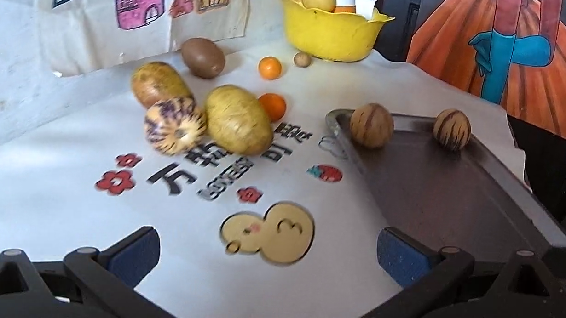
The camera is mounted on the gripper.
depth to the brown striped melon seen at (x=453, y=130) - 14 inches
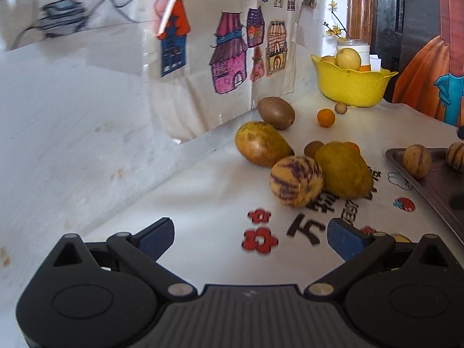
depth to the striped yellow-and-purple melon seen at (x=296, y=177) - 8 inches
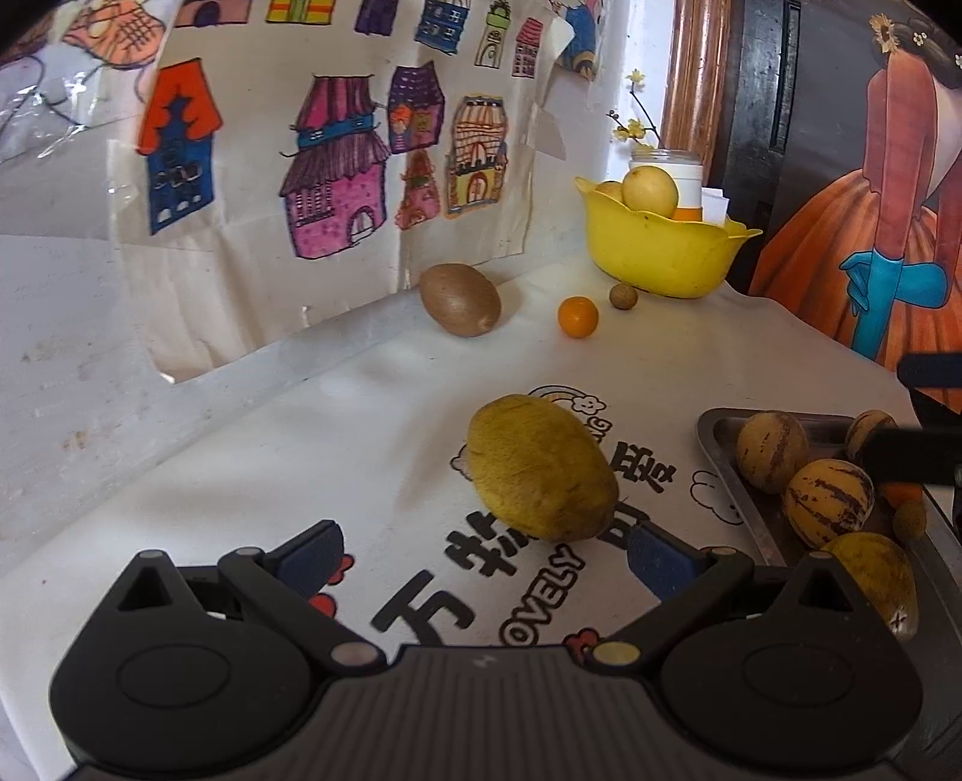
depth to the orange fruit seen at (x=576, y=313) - 13 inches
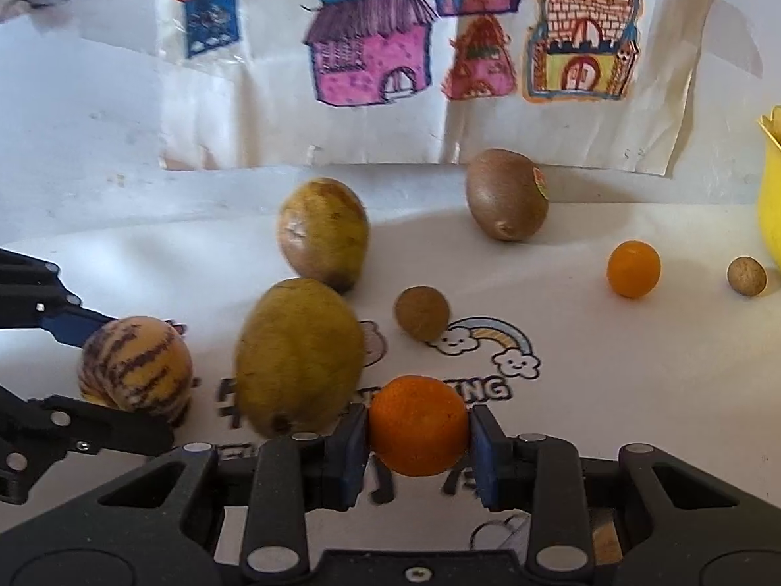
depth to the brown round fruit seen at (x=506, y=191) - 12 inches
